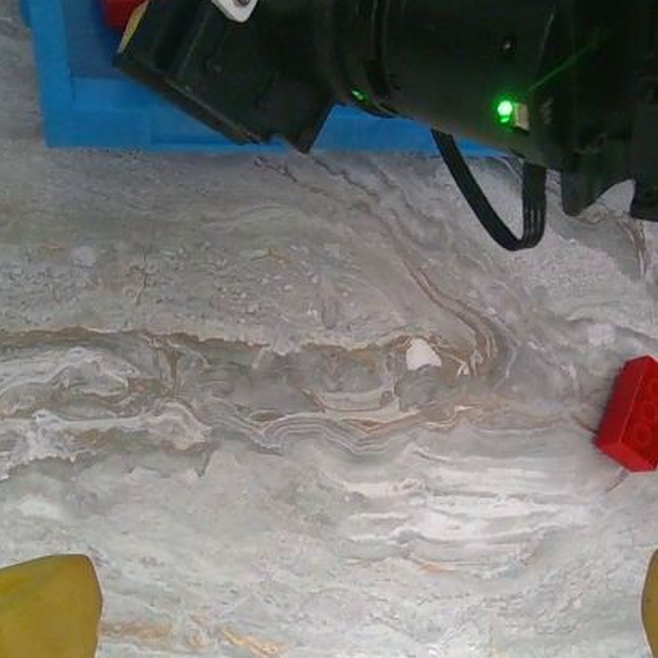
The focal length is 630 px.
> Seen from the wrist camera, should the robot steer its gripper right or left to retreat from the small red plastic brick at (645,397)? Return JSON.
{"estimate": "left"}
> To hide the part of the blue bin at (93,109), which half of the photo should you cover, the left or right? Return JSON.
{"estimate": "left"}
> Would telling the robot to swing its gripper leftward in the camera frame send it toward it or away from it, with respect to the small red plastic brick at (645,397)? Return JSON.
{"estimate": "away from it"}
